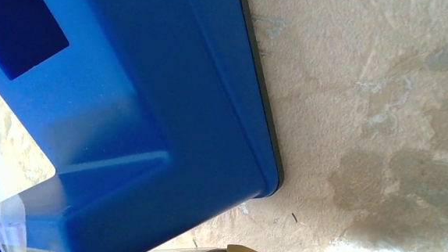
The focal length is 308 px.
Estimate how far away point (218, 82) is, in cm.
7.7
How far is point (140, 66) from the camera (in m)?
0.061
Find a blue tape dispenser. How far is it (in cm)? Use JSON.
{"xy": [136, 121], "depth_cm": 6.4}
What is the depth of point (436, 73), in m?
0.073
